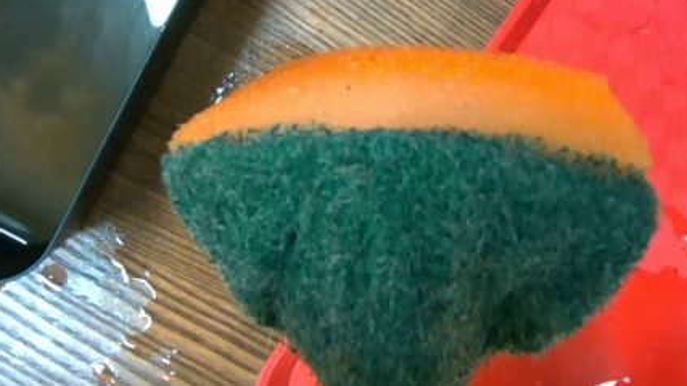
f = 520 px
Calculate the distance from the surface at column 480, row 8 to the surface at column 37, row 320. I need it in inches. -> 9.2 inches
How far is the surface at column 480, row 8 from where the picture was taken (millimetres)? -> 226 millimetres
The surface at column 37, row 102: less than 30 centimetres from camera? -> yes
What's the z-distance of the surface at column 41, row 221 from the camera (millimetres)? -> 227 millimetres
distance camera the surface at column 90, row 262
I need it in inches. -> 9.3 inches
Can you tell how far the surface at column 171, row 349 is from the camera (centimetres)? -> 23.9 centimetres
